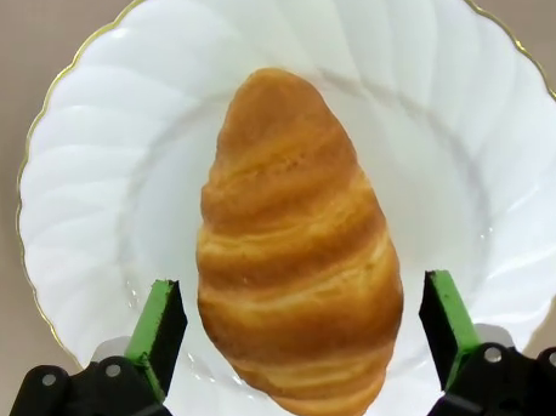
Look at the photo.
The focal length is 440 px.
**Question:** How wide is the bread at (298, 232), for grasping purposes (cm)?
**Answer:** 6.2 cm.

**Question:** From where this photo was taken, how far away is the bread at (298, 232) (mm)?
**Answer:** 119 mm.

